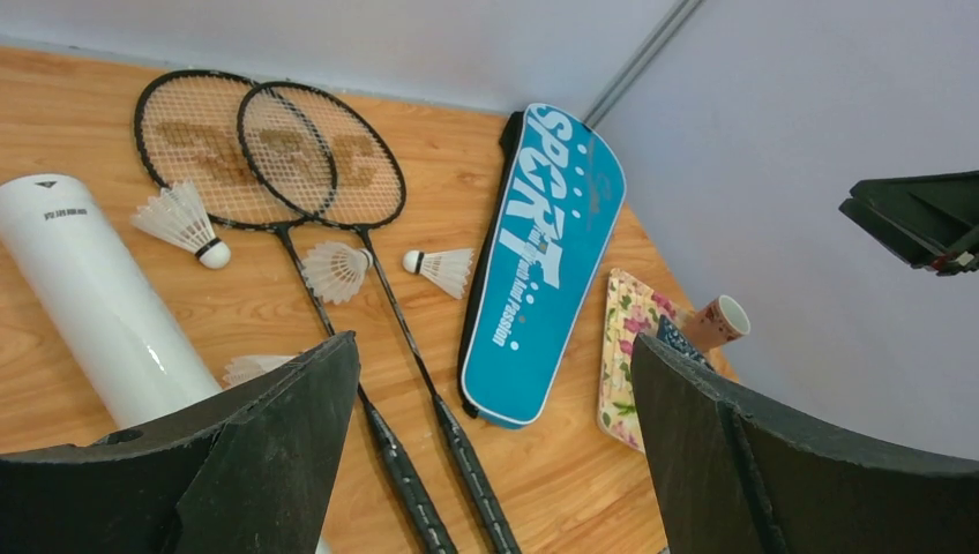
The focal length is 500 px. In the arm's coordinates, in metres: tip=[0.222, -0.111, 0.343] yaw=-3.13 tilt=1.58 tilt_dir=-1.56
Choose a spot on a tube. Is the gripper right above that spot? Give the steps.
Tube: at (98, 301)
Where the gripper would land: (281, 550)
Gap right in the image ≈ -0.175 m
Gap up in the image ≈ 0.133 m
Image right, in the arm's axes = (cos(yaw), sin(yaw)) = (cos(-3.13), sin(-3.13)) = (-1.000, -0.012)
Image up, in the arm's axes = (-sin(yaw), cos(yaw)) = (0.012, -1.000)
Move = gap right · image right + gap up · image up = -0.175 · (-1.000, -0.012) + 0.133 · (0.012, -1.000) = (0.177, -0.131) m
New position = tip + move = (0.222, -0.111) + (0.177, -0.131) = (0.399, -0.242) m
Distance to move = √(0.177² + (-0.131)²) = 0.220 m
Lined up (within 0.02 m)? 0.220 ≥ 0.02, so no
